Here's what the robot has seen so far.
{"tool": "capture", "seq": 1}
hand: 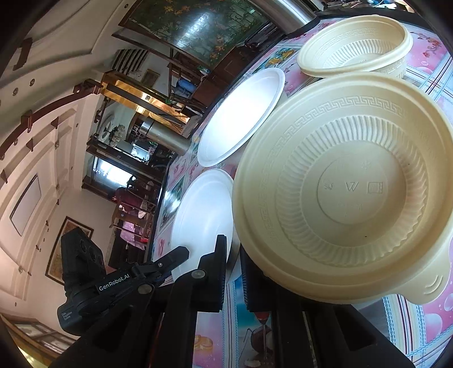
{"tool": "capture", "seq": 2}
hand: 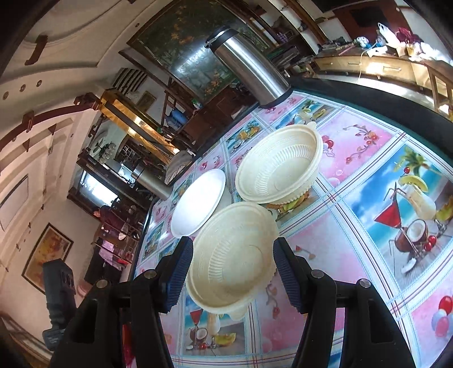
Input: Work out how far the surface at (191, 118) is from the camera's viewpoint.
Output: 2.9 m.
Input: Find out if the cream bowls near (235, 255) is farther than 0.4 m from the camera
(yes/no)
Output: No.
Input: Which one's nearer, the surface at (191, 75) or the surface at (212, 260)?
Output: The surface at (212, 260).
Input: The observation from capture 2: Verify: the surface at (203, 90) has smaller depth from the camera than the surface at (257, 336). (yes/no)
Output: No.
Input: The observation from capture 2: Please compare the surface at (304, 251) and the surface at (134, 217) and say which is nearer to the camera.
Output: The surface at (304, 251).
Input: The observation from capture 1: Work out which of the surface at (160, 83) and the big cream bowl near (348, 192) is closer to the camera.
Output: The big cream bowl near (348, 192).
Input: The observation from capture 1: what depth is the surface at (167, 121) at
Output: 3.1 m.
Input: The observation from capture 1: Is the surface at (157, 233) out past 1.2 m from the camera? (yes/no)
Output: No.
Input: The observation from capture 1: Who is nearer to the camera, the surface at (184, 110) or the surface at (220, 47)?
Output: The surface at (220, 47).
